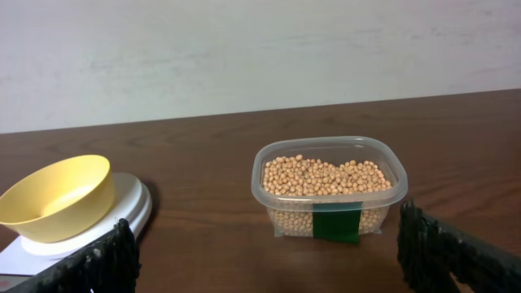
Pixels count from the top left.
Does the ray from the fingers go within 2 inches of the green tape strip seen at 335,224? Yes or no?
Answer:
No
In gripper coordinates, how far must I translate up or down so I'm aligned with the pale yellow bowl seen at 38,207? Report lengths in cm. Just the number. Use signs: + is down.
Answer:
13.1
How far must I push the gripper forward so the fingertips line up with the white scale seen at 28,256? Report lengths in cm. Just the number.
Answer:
14.2
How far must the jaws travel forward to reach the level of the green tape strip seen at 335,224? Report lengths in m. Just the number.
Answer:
0.142
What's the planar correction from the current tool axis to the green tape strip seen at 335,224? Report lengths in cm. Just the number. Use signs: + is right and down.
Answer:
7.9, 11.6
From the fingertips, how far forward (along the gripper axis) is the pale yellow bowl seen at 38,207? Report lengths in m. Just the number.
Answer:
0.186
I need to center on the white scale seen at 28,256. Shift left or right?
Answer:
left
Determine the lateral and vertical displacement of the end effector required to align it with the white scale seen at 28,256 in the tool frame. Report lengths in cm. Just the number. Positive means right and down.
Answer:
-25.9, 16.5
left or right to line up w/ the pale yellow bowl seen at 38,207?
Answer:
left
